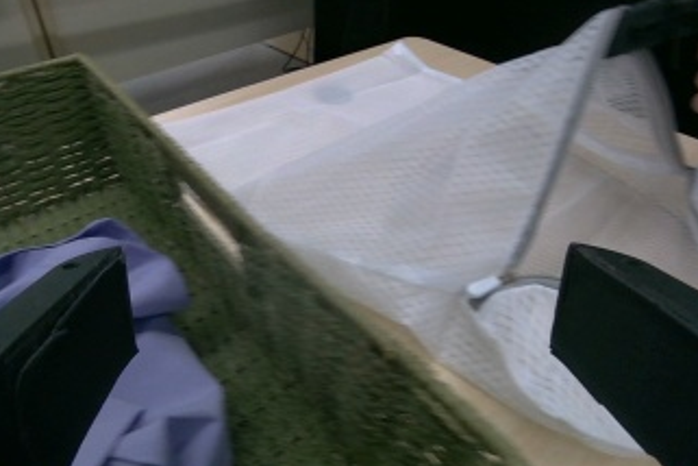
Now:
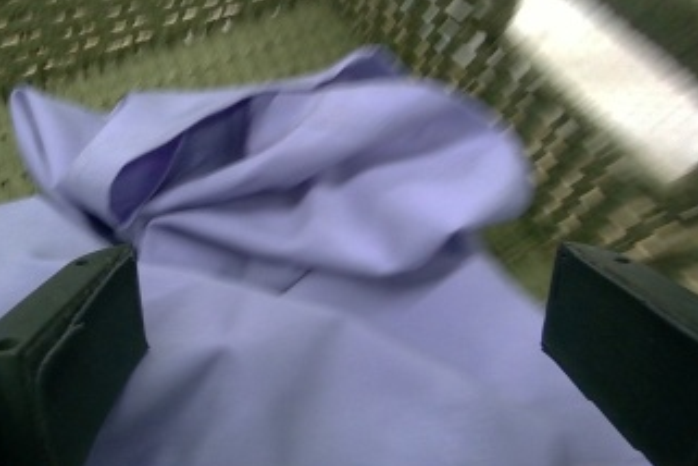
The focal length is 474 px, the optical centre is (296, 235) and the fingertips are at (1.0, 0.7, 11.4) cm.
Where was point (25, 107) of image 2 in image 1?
out of view
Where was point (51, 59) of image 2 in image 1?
out of view
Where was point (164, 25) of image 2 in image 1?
[0, 210]
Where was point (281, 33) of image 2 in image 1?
[91, 206]
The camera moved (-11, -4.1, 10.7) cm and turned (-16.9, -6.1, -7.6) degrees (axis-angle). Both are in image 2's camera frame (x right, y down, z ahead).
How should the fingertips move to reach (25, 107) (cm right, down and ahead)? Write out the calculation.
Same point in image 1: out of view, so can't triangulate
Depth ≈ 16.5 cm
Right of the camera = (x - centre x) * depth / focal length = (25 - 296) * 16.5 / 474 = -9.4 cm
Down from the camera = (y - centre y) * depth / focal length = (107 - 235) * 16.5 / 474 = -4.5 cm
From the fingertips = (right, down, depth) - fingertips = (-9.4, -4.5, 16.5) - (1.0, 0.7, 11.4) = (-10.4, -5.2, 5.1) cm
Between the fingers? no
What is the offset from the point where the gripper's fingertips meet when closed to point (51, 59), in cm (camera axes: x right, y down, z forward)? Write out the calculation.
Same point in image 1: out of view, so can't triangulate
Depth ≈ 24.5 cm
Right of the camera ≈ -12.8 cm
Down from the camera ≈ -9.2 cm
From the fingertips = (right, down, depth) - fingertips = (-12.8, -9.2, 24.5) - (1.0, 0.7, 11.4) = (-13.8, -9.9, 13.1) cm
Between the fingers? no
